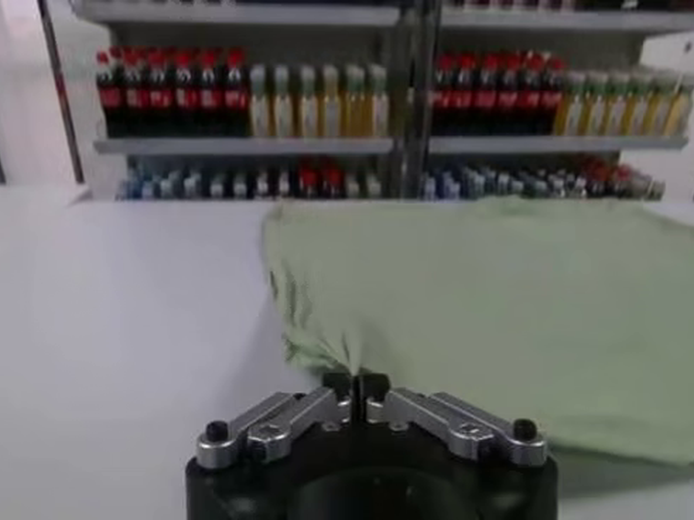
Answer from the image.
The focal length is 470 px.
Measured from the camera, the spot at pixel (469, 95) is 145 cm away.
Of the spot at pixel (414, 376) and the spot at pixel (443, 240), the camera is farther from the spot at pixel (443, 240).
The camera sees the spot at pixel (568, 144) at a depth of 153 cm.
